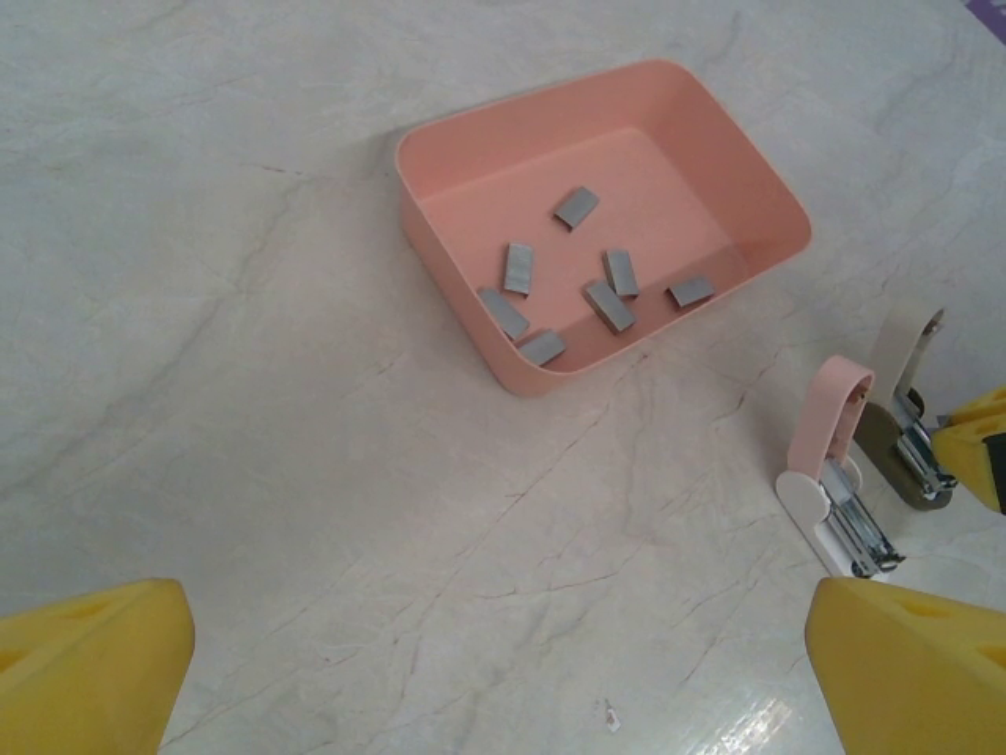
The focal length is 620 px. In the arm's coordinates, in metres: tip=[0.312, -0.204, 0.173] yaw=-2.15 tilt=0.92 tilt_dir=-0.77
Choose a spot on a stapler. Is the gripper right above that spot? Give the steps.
Stapler: pixel (829, 412)
Going straight down, the gripper lands at: (396, 650)
Gap right in the picture ~ 0.164 m
Gap up in the picture ~ 0.087 m
Picture right, in the arm's axes = (cos(yaw), sin(yaw)) = (cos(-2.15), sin(-2.15)) = (-0.547, -0.837)
Picture up, in the arm's axes = (-sin(yaw), cos(yaw)) = (0.837, -0.547)
Move = gap right * picture right + gap up * picture up = 0.164 * (-0.547, -0.837) + 0.087 * (0.837, -0.547) = (-0.017, -0.185) m
Target = tip + move = (0.312, -0.204) + (-0.017, -0.185) = (0.295, -0.389) m
Distance to move = sqrt((-0.017)**2 + (-0.185)**2) = 0.186 m
Lined up (within 0.02 m)? 0.186 >= 0.02, so no
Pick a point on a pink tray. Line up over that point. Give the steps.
Pink tray: pixel (660, 173)
Going straight down, the gripper lands at: (396, 650)
Gap right in the picture ~ 0.134 m
Gap up in the picture ~ 0.250 m
Picture right, in the arm's axes = (cos(yaw), sin(yaw)) = (cos(-2.15), sin(-2.15)) = (-0.547, -0.837)
Picture up, in the arm's axes = (-sin(yaw), cos(yaw)) = (0.837, -0.547)
Move = gap right * picture right + gap up * picture up = 0.134 * (-0.547, -0.837) + 0.250 * (0.837, -0.547) = (0.136, -0.249) m
Target = tip + move = (0.312, -0.204) + (0.136, -0.249) = (0.448, -0.453) m
Distance to move = sqrt(0.136**2 + (-0.249)**2) = 0.284 m
Already lined up (within 0.02 m)? 0.284 >= 0.02, so no
